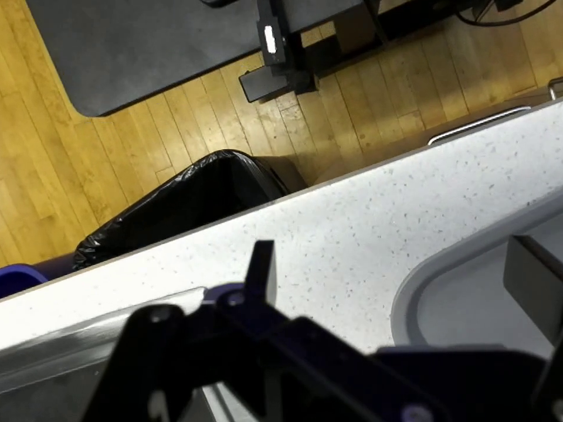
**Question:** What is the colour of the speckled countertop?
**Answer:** The countertop is white with grey speckles.

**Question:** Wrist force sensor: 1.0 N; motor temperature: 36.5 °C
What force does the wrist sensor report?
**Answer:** 1.0 N

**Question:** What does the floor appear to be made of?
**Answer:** Wooden boards

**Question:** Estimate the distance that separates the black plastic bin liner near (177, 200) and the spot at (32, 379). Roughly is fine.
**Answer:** 389 mm

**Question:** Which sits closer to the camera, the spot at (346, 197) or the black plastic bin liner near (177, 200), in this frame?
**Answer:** The spot at (346, 197)

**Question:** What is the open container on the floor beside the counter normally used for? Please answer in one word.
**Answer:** Rubbish

